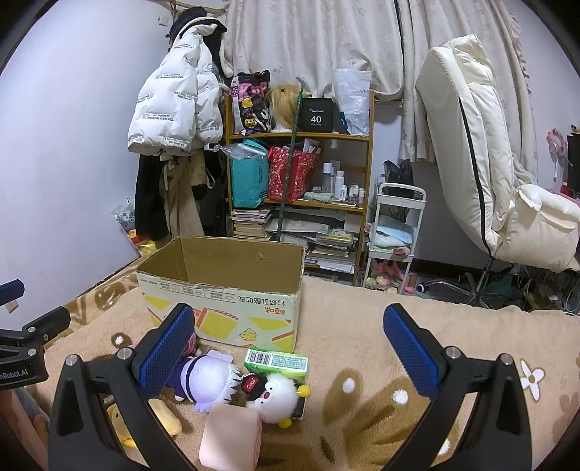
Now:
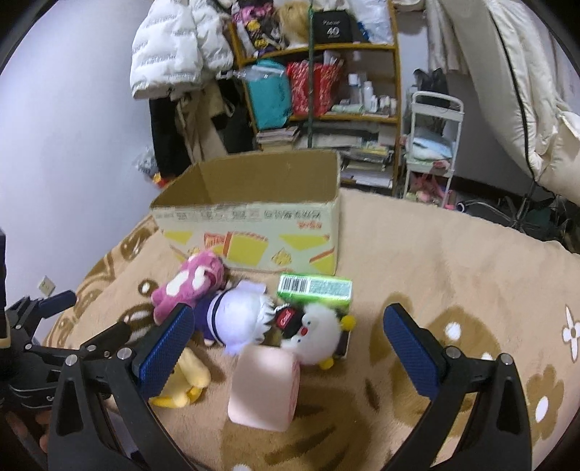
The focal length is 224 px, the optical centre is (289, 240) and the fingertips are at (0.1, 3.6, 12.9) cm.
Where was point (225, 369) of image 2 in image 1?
[193, 423]
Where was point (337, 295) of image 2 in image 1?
[295, 368]
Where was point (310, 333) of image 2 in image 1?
[271, 396]
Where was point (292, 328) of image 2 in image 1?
[256, 392]
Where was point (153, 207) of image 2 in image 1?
[140, 272]
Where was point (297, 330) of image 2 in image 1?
[261, 394]
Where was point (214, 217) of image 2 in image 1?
[194, 293]
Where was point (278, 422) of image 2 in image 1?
[245, 466]
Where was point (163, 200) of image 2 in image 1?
[147, 266]
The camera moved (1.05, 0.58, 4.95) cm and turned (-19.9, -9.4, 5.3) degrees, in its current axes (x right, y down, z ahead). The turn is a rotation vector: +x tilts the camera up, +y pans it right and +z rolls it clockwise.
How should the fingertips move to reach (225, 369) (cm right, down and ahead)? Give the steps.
In image 1: (193, 423)
Lens distortion: too large to triangulate
Depth by eye ≈ 21.2 cm
Right of the camera ≈ -7.1 cm
Down from the camera ≈ 14.4 cm
From the fingertips = (right, down, depth) - fingertips = (-7.1, 14.4, 21.2) - (0.1, 3.6, 12.9) = (-7.2, 10.8, 8.3) cm
If I closed now, would that point be between the fingertips? no
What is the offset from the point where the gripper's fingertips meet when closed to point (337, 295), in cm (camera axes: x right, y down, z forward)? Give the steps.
In image 1: (295, 368)
Lens distortion: too large to triangulate
Depth by eye ≈ 20.6 cm
Right of the camera ≈ 4.6 cm
Down from the camera ≈ 5.3 cm
From the fingertips = (right, down, depth) - fingertips = (4.6, 5.3, 20.6) - (0.1, 3.6, 12.9) = (4.5, 1.7, 7.7) cm
If I closed now, would that point be between the fingertips? no
